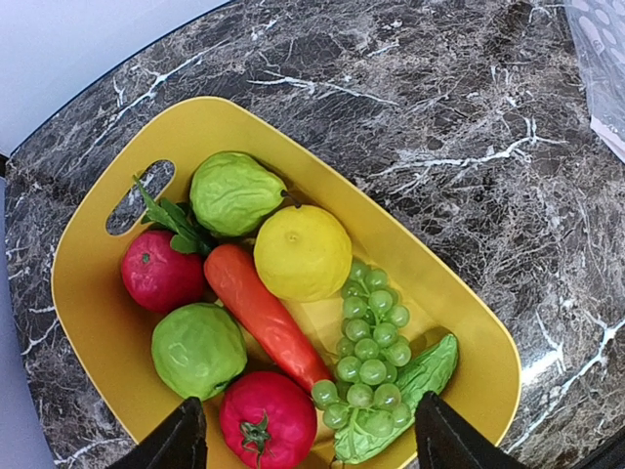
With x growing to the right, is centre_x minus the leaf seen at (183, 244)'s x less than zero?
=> no
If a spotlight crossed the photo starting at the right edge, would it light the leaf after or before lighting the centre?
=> after
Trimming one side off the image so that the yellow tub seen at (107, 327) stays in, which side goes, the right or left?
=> right
